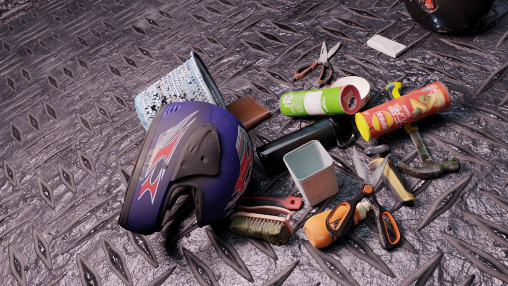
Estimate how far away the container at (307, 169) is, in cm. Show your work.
Edges: (300, 146), (328, 197)
True span parallel to the image plane ≈ 13.1 cm
Span in pixels = sqrt((328 - 300)^2 + (197 - 146)^2) = 58 px
Focal length ≈ 420 px
Distance from the camera = focal length * true span / span in pixels = 420 * 13.1 / 58 = 94.9 cm
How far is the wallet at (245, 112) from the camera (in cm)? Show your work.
Edges: (237, 99), (259, 122)
True span parallel to the image plane ≈ 9.2 cm
Span in pixels = sqrt((259 - 237)^2 + (122 - 99)^2) = 32 px
Distance from the camera = focal length * true span / span in pixels = 420 * 9.2 / 32 = 120.7 cm
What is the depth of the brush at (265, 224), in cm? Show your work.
Edges: (230, 218), (293, 229)
True span parallel to the image plane ≈ 14.0 cm
Span in pixels = sqrt((293 - 230)^2 + (229 - 218)^2) = 64 px
Distance from the camera = focal length * true span / span in pixels = 420 * 14.0 / 64 = 91.9 cm
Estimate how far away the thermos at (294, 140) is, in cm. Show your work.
Edges: (260, 163), (351, 121)
True span parallel to the image plane ≈ 24.7 cm
Span in pixels = sqrt((351 - 260)^2 + (163 - 121)^2) = 100 px
Distance from the camera = focal length * true span / span in pixels = 420 * 24.7 / 100 = 103.7 cm
